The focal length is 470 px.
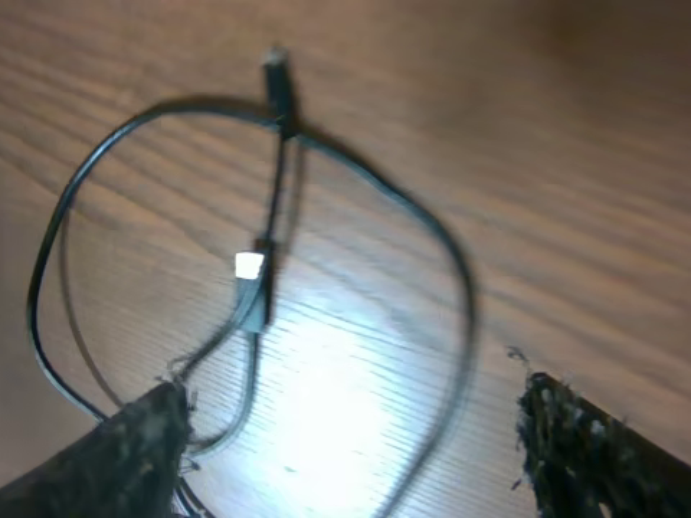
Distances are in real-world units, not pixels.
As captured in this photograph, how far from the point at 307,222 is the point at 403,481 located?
136 mm

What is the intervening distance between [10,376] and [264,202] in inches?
7.72

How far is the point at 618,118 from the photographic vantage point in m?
0.181

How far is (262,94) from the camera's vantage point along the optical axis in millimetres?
209

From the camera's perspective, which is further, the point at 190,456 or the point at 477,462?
the point at 190,456

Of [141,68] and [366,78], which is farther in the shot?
[141,68]

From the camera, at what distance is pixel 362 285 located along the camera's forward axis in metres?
0.216

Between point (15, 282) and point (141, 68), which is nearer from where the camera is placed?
point (141, 68)

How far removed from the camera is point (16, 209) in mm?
250

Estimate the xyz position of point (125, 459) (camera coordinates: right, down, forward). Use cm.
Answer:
(-3.5, 3.2, 7.4)

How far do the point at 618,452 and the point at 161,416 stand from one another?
3.00 inches

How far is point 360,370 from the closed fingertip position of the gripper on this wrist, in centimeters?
13.2

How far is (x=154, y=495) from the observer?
8.5cm

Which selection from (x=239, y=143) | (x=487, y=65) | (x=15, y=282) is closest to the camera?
(x=487, y=65)

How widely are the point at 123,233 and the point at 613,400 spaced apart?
0.804ft

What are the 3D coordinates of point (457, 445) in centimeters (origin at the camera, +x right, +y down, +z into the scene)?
(5.3, 8.9, 22.2)

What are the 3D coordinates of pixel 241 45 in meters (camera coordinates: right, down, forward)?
(-0.046, -0.095, 0.207)

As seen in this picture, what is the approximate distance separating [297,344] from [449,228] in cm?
9.2

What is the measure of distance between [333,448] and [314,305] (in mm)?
75

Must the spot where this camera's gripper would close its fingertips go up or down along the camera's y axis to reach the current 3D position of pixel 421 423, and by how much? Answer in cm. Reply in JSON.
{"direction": "down", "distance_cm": 4.4}

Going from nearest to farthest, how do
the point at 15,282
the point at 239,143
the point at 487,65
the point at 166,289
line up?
the point at 487,65 → the point at 239,143 → the point at 166,289 → the point at 15,282

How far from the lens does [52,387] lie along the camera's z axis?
0.883 feet

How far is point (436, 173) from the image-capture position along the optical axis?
200mm

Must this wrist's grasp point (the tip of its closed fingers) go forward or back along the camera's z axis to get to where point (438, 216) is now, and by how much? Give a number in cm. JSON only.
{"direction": "forward", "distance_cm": 10.8}

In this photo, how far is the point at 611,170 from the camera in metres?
0.185

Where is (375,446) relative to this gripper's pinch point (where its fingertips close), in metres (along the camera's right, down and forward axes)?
(0.016, 0.058, 0.136)

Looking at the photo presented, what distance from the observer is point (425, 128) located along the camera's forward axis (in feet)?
0.647
